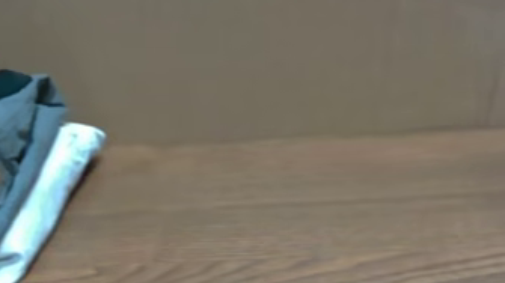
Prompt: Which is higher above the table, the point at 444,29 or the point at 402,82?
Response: the point at 444,29

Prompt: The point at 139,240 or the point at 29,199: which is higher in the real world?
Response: the point at 29,199

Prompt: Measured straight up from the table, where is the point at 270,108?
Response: 3.8 cm

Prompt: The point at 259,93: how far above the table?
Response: 5.8 cm

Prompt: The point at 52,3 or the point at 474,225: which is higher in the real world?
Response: the point at 52,3

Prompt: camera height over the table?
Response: 24.6 cm

